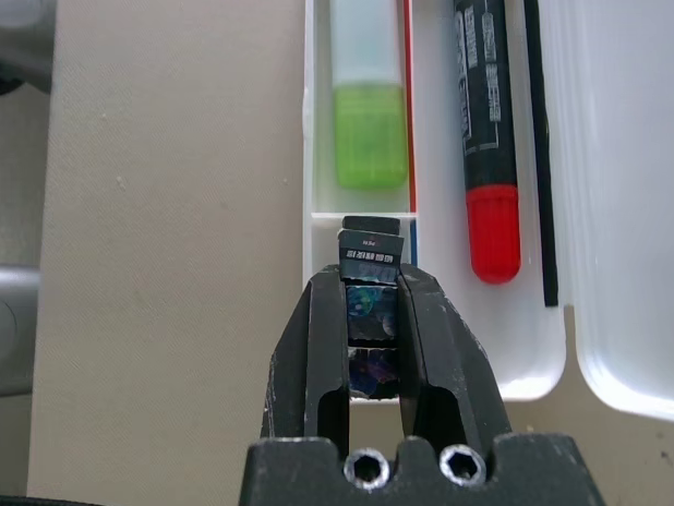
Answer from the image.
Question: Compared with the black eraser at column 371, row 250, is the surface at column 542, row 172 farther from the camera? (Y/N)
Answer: Y

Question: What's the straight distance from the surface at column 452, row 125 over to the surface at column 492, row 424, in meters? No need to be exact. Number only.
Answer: 0.12

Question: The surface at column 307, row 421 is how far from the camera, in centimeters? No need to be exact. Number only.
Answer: 7

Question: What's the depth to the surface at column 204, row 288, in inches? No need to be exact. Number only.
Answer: 6

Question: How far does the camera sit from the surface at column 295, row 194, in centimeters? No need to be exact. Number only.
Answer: 16

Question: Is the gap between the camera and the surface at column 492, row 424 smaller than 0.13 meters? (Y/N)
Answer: Y

